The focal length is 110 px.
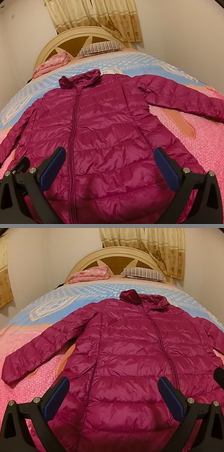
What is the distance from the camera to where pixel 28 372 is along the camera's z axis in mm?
204

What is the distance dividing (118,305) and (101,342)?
8.64 inches

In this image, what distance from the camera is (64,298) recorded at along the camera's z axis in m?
0.676

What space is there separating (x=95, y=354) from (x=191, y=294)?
224.4cm

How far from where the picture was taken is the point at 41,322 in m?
0.417

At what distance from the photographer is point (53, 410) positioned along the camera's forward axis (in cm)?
6.1

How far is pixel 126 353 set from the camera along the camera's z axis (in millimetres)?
222

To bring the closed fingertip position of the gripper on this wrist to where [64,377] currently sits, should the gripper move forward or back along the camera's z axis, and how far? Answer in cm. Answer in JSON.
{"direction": "back", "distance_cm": 3.3}

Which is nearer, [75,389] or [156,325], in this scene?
[75,389]

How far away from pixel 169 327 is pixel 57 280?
2.254 m

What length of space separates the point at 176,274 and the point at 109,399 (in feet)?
6.708

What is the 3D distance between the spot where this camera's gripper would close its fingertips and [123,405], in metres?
0.065

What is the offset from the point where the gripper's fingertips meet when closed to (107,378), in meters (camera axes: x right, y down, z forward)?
(-0.009, 0.027, 0.057)

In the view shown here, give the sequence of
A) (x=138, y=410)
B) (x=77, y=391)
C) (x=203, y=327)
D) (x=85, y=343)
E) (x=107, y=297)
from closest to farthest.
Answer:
(x=138, y=410), (x=77, y=391), (x=85, y=343), (x=203, y=327), (x=107, y=297)

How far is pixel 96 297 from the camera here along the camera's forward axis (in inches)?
23.34

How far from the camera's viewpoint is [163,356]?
0.214 m

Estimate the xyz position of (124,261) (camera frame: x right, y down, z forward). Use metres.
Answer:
(0.201, -1.301, 1.406)

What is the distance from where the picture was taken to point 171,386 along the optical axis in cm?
8.0

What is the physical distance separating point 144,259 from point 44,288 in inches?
78.31

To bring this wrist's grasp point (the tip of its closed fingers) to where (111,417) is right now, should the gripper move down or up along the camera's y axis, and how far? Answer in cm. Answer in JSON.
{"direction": "down", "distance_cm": 7.5}

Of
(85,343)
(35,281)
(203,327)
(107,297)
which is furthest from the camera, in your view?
(35,281)

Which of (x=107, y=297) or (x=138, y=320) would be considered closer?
(x=138, y=320)

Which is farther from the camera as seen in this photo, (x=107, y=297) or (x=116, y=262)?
(x=116, y=262)

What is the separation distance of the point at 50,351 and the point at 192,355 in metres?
0.366

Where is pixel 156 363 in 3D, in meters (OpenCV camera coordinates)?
(0.087, 0.046, 0.195)

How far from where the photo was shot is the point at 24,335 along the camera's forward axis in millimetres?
348

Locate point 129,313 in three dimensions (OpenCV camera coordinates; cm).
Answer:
(6.4, -9.7, 37.6)
